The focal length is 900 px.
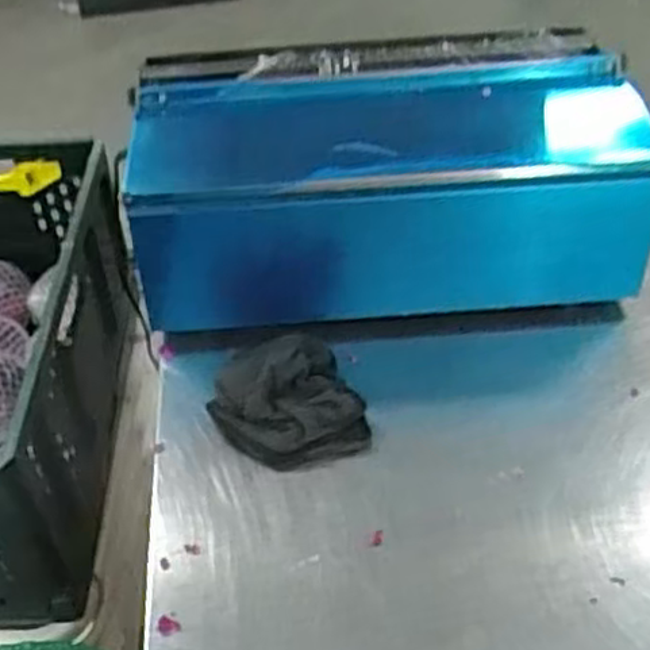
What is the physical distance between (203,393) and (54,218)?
68.0 centimetres

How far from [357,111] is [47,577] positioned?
0.619 meters

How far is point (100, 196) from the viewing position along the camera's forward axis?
4.312ft

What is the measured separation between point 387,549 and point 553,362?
27.7 cm

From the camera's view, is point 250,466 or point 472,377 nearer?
point 250,466

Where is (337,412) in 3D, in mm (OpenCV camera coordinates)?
(11, 82, 825)

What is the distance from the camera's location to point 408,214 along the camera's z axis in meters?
0.856

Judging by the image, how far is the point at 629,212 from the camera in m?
0.869

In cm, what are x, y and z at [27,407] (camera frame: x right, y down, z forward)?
(-33.1, 9.2, 98.5)

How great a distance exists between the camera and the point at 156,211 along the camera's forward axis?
83.3 cm

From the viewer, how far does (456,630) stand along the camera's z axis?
67.3cm

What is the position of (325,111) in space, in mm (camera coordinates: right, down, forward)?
(-1, -218, 953)

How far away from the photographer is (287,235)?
34.08 inches

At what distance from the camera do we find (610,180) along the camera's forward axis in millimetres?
850

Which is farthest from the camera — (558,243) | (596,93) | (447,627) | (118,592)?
(118,592)

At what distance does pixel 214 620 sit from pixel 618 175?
53.4 centimetres

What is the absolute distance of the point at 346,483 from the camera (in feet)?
2.588

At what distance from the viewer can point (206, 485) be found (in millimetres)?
792

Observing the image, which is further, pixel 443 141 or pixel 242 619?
pixel 443 141

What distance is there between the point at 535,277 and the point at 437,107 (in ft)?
0.662

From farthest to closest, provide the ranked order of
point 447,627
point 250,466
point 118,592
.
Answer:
point 118,592
point 250,466
point 447,627

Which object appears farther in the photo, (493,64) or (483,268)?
(493,64)

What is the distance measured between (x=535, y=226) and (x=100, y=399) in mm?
729
